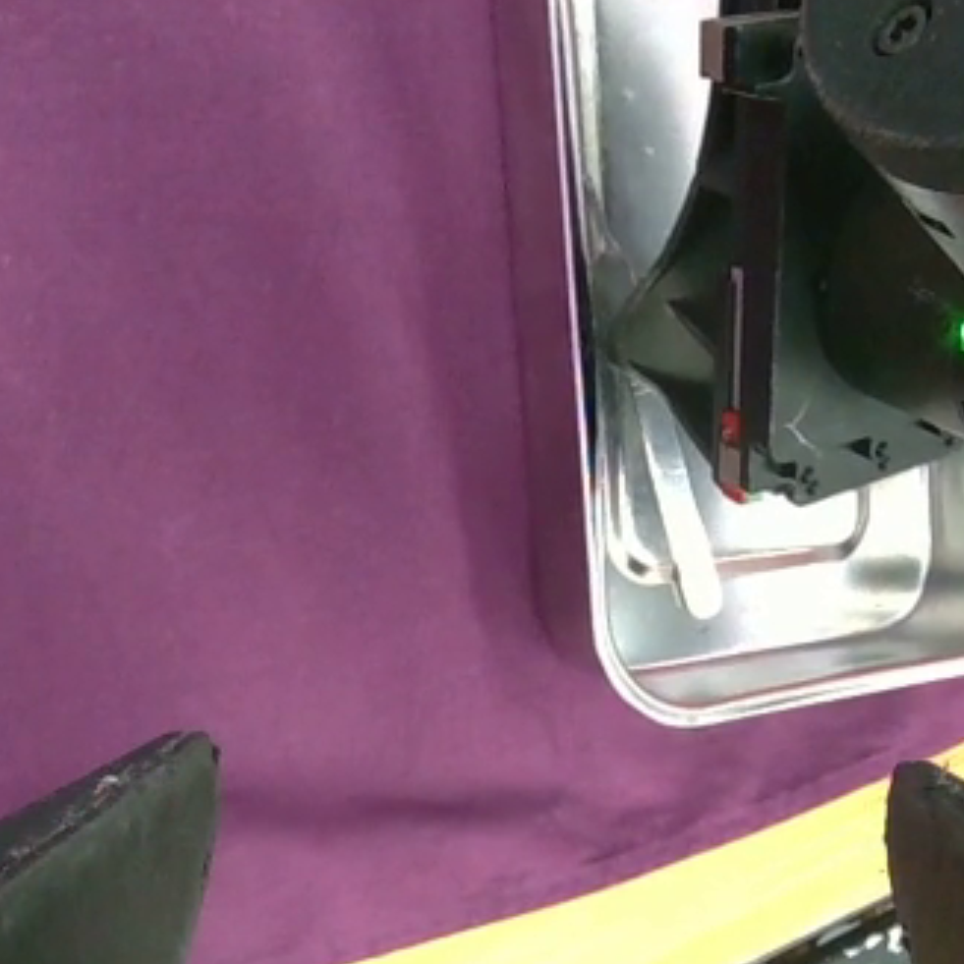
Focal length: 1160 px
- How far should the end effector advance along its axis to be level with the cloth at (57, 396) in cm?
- around 12.1 centimetres
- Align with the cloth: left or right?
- left
